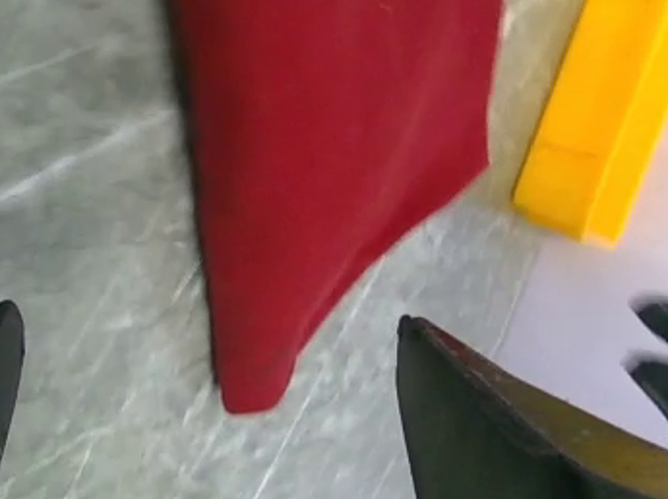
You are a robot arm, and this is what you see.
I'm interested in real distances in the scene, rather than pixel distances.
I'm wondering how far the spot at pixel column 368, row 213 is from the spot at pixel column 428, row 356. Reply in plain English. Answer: Best guess: 180mm.
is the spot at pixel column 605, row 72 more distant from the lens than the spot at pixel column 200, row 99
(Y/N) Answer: Y.
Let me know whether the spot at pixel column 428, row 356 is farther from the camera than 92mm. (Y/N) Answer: Y.
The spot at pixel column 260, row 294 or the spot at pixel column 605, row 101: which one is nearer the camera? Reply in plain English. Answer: It looks like the spot at pixel column 260, row 294 is nearer.
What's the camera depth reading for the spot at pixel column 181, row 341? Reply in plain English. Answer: Depth: 277mm.
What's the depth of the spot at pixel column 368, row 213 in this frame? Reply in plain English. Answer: The camera is 306mm from the spot at pixel column 368, row 213.
